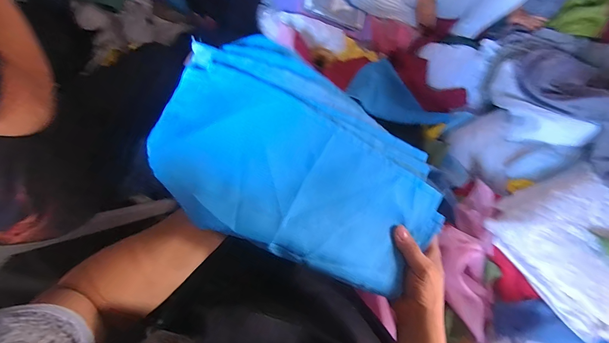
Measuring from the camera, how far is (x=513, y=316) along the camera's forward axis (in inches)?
26.22

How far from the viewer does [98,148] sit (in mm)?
557

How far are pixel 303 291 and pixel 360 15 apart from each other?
99.3 cm

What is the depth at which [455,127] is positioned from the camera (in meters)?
0.95

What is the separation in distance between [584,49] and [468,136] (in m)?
0.53

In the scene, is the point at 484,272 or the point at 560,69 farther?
the point at 560,69

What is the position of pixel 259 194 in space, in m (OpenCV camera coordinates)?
(-0.049, 0.026, 0.333)

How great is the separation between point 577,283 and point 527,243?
0.321 ft

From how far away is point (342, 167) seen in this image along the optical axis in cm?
34.2

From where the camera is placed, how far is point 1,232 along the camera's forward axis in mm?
464

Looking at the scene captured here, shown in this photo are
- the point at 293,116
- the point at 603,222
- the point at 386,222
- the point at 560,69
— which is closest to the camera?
the point at 293,116

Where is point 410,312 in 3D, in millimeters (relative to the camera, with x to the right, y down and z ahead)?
(130, 173, 377)

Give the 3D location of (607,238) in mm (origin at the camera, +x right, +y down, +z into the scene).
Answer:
(584, 130, 590)

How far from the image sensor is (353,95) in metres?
0.87

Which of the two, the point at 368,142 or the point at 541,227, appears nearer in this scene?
the point at 368,142

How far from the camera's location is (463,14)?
1081 millimetres

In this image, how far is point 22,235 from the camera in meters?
0.50

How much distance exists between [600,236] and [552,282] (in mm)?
132

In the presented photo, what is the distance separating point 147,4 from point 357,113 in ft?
3.69

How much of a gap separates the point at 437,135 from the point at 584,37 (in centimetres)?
67.4

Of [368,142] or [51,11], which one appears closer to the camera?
[368,142]

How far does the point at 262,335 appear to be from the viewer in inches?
12.04

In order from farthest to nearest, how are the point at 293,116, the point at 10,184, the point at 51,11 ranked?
1. the point at 51,11
2. the point at 10,184
3. the point at 293,116
